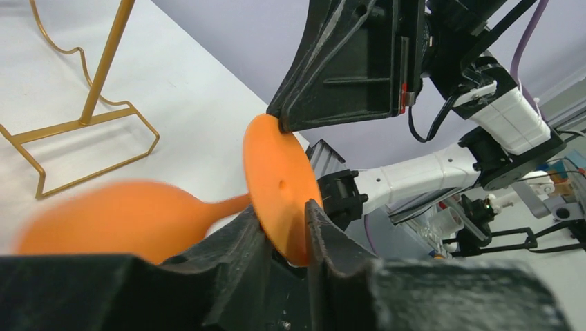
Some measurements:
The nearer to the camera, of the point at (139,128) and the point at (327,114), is the point at (327,114).
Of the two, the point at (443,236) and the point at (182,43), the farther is the point at (443,236).
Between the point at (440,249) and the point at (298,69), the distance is 901 millimeters.
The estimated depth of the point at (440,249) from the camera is 901 millimeters.
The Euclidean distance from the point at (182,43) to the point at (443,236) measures 864 millimeters.
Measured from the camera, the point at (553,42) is 586 millimeters away.
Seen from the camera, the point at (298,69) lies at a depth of 170 millimeters.
